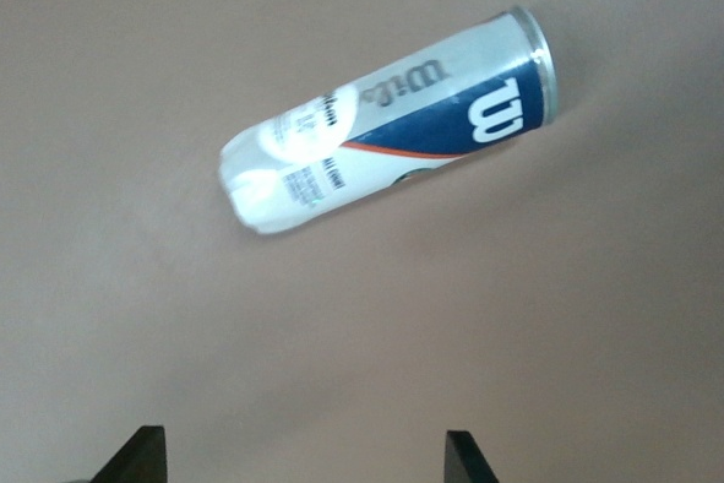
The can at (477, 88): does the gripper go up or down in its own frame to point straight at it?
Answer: Up.
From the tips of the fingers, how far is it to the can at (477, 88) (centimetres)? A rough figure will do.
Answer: Roughly 23 centimetres.
